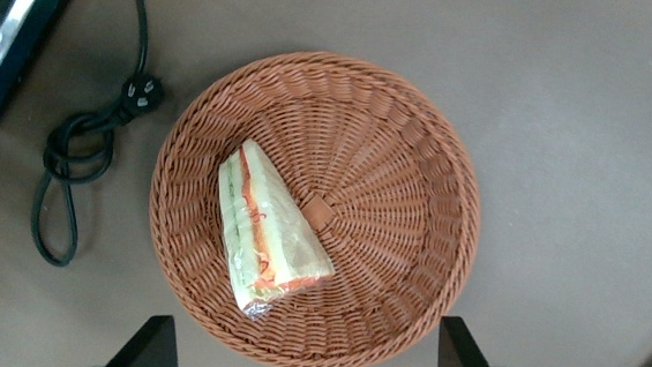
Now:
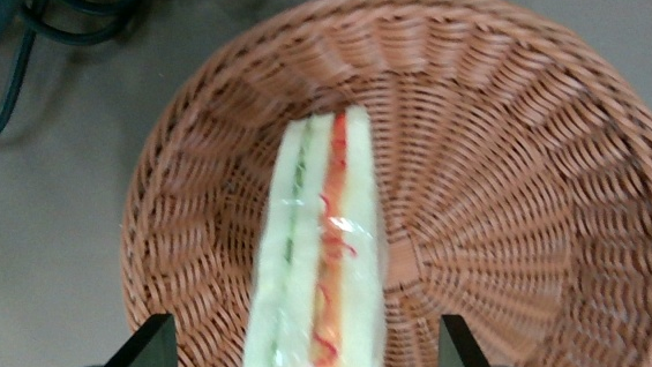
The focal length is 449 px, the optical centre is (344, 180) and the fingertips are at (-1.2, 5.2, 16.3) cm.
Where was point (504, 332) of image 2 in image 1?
[393, 247]
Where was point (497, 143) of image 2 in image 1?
[367, 130]
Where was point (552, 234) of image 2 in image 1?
[410, 180]
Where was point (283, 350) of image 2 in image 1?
[243, 272]
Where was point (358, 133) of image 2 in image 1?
[252, 154]
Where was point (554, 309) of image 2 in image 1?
[421, 228]
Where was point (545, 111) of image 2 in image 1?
[388, 111]
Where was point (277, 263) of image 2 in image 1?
[232, 238]
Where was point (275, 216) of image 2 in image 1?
[225, 216]
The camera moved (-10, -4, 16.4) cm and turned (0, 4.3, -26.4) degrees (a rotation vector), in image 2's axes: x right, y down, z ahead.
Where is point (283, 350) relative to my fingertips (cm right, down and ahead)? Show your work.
In image 1: (243, 272)
Lens distortion: small
Without the rotation = (243, 272) rotated by (0, -4.3, 26.4) degrees = (177, 211)
Shift in y = 211 - 350 = -139 px
Pixels from centre = 211 - 180 = 31 px
Depth = (focal length · move down - pixels from centre · move ahead) / shift = (449 · (-4) - 31 · 16.4) / (-139) = (-1796 - 508.4) / (-139) = -2304.4 / (-139) = 16.6 cm
Right of the camera = (x - centre x) · depth / focal length = (283 - 344) · 16.6 / 449 = -2.3 cm
Down from the camera = (y - centre y) · depth / focal length = (350 - 180) · 16.6 / 449 = 6.3 cm
Offset = (right, down, depth) - fingertips = (-2.3, 6.3, 16.6) - (-1.2, 5.2, 16.3) = (-1.1, 1.1, 0.3) cm
Between the fingers? maybe
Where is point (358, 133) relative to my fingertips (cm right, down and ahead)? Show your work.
In image 1: (252, 154)
Lens distortion: small
Without the rotation = (252, 154) rotated by (0, -4.3, 26.4) degrees = (239, 107)
Shift in x = 239 - 358 = -119 px
Pixels from centre = 239 - 344 = -105 px
Depth = (focal length · move right - pixels from centre · move ahead) / shift = (449 · (-10) - (-105) · 16.4) / (-119) = (-4490 - (-1722)) / (-119) = -2768 / (-119) = 23.3 cm
Right of the camera = (x - centre x) · depth / focal length = (358 - 344) · 23.3 / 449 = 0.7 cm
Down from the camera = (y - centre y) · depth / focal length = (133 - 180) · 23.3 / 449 = -2.4 cm
Offset = (right, down, depth) - fingertips = (0.7, -2.4, 23.3) - (-1.2, 5.2, 16.3) = (1.9, -7.6, 7.0) cm
Between the fingers? no
